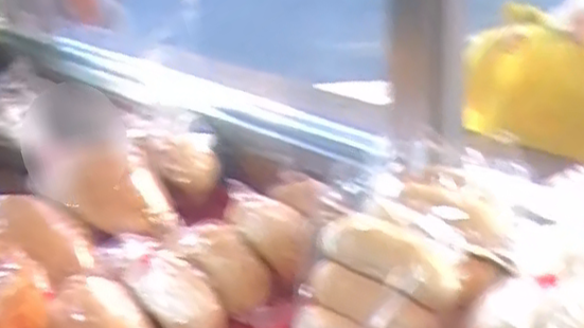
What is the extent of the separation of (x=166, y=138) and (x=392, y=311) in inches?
15.35

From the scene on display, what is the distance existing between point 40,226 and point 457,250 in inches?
17.13

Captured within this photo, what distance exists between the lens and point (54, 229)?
79.1cm

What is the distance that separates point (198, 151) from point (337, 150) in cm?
16.6

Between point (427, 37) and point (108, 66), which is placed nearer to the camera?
point (427, 37)

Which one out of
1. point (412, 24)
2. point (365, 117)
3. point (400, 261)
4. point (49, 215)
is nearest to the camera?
point (400, 261)

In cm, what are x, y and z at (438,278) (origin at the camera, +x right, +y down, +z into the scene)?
(11.2, 8.8, 58.3)

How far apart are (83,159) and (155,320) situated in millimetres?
280

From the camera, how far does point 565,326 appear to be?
0.51m

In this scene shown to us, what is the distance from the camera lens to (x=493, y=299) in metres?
0.55

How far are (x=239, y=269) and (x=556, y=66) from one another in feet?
1.49

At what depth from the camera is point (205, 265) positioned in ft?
2.40

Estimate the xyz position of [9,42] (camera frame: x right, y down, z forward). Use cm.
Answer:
(-49.2, -21.1, 132.1)

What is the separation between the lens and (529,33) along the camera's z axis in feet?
2.97

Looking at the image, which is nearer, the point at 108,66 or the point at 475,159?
the point at 475,159

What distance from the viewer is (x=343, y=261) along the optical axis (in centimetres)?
62.9

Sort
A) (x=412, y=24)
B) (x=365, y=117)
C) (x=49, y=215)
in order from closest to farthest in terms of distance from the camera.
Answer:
(x=412, y=24) → (x=49, y=215) → (x=365, y=117)

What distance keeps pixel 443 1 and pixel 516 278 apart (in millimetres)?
262

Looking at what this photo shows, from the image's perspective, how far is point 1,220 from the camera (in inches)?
31.69

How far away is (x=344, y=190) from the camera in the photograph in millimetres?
648

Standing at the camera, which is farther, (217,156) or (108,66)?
(108,66)

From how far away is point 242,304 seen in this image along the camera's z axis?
73.0 cm

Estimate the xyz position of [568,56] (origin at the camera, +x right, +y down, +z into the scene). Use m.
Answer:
(0.328, -0.127, 0.891)
